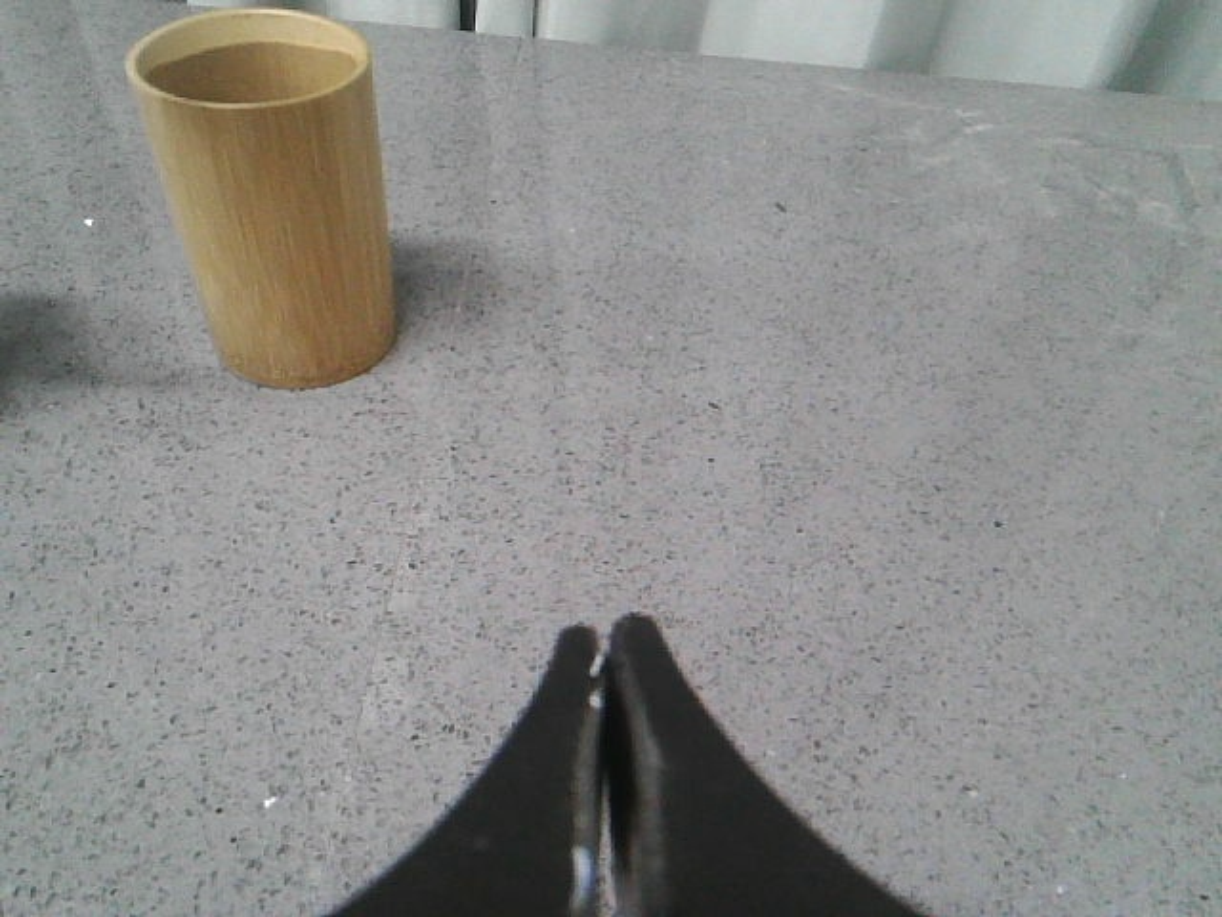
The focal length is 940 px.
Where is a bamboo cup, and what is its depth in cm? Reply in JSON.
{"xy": [210, 85], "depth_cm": 36.6}
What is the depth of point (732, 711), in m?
0.315
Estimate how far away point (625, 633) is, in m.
0.109
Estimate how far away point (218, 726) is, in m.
0.297
